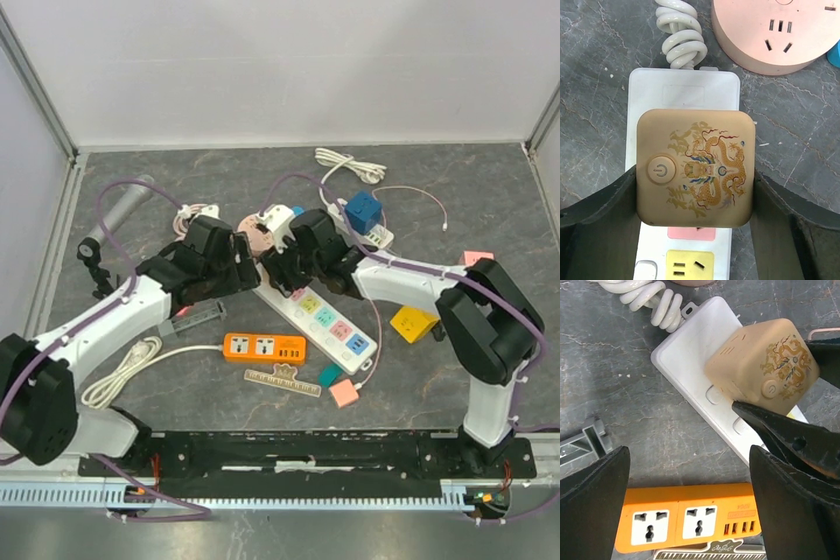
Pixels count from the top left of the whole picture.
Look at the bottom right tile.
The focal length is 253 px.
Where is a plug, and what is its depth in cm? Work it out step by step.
Pixel: (763, 367)
Edges: (735, 400), (799, 333)
Apparent size = √((799 − 735)² + (400 − 333)²) = 93 px
True size ≈ 6.4 cm
Depth = focal length × true size ÷ apparent size = 253 × 6.4 ÷ 93 = 17.4 cm
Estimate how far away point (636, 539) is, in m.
0.228
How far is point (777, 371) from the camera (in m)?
0.172
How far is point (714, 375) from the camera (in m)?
0.201
